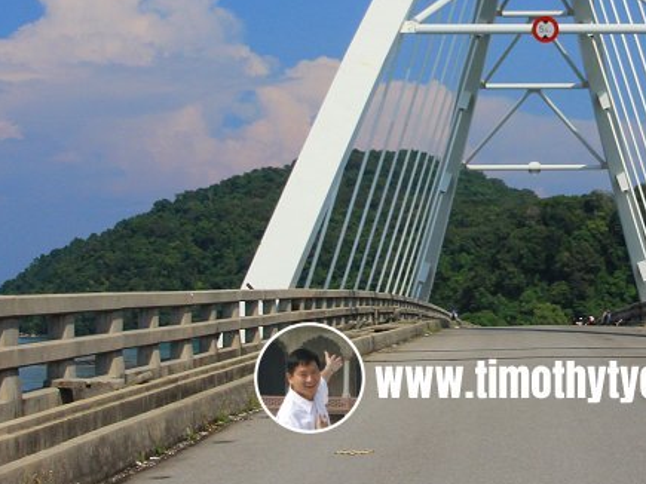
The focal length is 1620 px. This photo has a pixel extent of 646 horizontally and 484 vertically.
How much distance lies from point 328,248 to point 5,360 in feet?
204

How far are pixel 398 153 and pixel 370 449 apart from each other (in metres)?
25.3

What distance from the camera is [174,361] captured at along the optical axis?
13.6m

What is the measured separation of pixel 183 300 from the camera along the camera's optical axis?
45.6ft

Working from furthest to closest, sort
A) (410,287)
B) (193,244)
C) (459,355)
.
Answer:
1. (193,244)
2. (410,287)
3. (459,355)

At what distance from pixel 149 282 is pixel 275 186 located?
28.3 metres

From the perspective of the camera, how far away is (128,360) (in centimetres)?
1509

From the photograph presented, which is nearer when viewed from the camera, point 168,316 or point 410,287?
point 168,316

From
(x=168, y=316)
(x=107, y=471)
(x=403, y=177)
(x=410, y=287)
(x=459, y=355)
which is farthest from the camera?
(x=410, y=287)

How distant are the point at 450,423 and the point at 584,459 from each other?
2612 millimetres

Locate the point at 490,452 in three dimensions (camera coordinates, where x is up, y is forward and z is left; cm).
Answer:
(-139, 1078, -112)

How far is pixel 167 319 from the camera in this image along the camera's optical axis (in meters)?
19.5

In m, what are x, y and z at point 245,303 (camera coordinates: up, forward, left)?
(-0.69, 18.60, 0.86)

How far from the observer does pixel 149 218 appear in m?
60.4

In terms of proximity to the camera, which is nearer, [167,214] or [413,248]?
[413,248]

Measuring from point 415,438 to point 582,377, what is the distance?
6607 millimetres

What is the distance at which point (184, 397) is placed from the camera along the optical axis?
1264 centimetres

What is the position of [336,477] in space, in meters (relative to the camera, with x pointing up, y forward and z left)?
(-1.38, 9.70, -0.09)

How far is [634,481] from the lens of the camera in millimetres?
9202

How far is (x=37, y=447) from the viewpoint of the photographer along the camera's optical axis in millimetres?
9045

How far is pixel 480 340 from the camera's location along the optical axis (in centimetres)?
2959

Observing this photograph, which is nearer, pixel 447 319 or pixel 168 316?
pixel 168 316

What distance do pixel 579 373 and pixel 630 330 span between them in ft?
68.8
